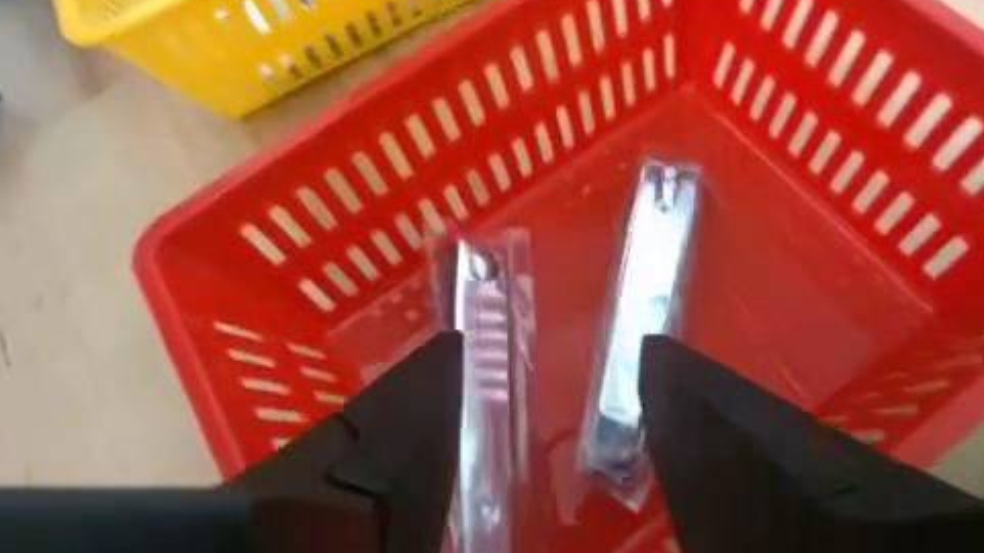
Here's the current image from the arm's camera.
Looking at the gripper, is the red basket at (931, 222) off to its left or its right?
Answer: right
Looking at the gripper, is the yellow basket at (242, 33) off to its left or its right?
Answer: left
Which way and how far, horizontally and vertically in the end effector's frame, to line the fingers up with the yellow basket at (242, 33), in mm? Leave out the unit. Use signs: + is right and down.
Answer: [-81, -46]
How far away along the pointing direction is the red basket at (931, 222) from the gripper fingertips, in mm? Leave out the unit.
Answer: 42
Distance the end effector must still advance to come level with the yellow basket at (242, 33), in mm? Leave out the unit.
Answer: 93
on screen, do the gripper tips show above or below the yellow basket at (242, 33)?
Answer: below
